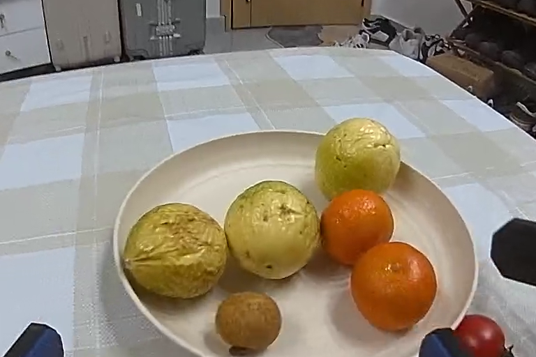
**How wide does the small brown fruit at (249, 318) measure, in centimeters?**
around 3.3 centimeters

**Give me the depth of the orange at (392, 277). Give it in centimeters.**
around 21.2 centimeters

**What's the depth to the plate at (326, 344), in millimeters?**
around 221 millimeters

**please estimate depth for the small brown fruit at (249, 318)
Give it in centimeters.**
around 20.5 centimeters

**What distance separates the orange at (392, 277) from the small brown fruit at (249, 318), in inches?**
around 3.0 inches

